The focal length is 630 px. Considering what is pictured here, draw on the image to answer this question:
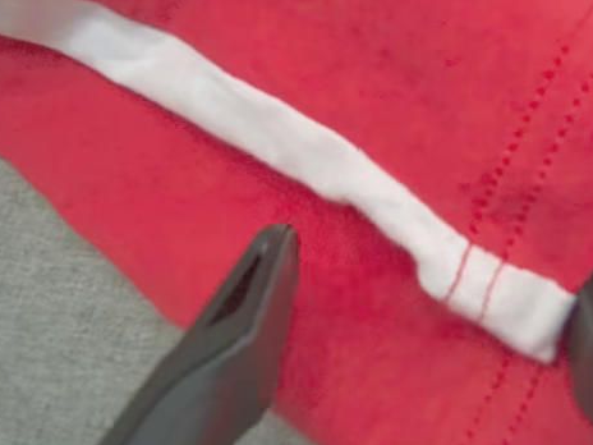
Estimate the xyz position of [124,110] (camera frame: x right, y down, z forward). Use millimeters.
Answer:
(-41, -27, 160)

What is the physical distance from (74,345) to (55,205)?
0.035 metres

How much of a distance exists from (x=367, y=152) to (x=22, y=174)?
4.07 inches

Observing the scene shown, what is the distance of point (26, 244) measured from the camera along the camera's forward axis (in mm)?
163

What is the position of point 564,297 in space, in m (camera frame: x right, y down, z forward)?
(0.038, 0.011, 0.087)

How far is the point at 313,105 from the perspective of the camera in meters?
0.112

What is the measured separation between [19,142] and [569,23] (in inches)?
5.45

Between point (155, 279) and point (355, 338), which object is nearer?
point (355, 338)

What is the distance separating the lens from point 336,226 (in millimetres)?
125

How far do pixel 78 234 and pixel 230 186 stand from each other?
4.0cm

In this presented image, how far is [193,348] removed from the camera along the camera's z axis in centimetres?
8.5

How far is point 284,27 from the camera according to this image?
117mm

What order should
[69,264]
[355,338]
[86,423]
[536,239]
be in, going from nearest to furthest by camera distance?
[536,239] → [355,338] → [86,423] → [69,264]

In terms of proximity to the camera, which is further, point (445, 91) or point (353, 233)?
point (353, 233)

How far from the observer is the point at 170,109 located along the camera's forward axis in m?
0.145

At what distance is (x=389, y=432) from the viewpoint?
0.104 m

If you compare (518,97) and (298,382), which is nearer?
(518,97)

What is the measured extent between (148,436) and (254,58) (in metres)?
0.073

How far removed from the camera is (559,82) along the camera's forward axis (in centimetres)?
8.8

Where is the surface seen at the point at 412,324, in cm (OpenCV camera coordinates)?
(2.0, 1.8, 11.0)

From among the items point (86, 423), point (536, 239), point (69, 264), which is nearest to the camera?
point (536, 239)

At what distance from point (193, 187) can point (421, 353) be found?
65 mm

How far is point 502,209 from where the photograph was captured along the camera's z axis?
0.090 metres
